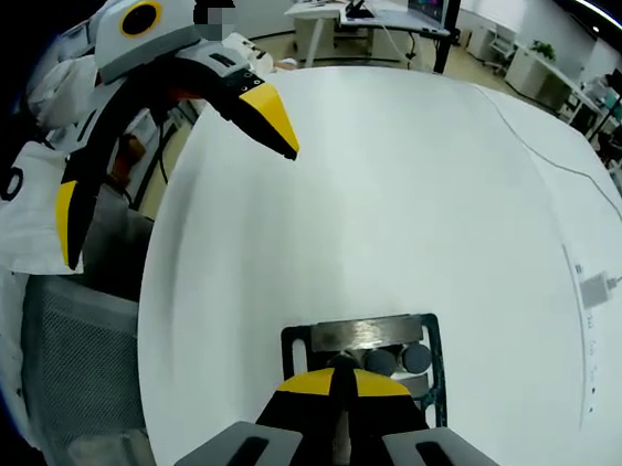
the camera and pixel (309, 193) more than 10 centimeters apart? Yes.
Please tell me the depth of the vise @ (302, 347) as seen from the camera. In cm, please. 17.9 centimeters.
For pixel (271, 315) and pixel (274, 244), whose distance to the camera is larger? Pixel (274, 244).
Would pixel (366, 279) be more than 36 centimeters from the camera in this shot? No.
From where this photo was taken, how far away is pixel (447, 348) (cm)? 16.3 centimeters.
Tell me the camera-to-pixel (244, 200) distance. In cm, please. 25.8 centimeters.
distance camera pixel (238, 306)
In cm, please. 20.3 centimeters.
